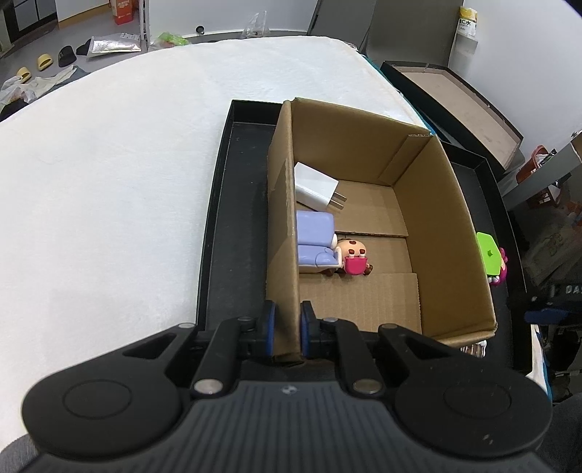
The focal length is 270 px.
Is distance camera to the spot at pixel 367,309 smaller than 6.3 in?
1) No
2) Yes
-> 1
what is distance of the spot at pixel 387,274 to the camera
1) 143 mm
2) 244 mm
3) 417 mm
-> 2
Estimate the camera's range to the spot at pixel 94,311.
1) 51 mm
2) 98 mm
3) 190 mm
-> 3
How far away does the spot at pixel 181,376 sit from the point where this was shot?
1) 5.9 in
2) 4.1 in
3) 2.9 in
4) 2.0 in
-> 3
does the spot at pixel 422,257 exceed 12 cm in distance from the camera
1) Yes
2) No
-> 1
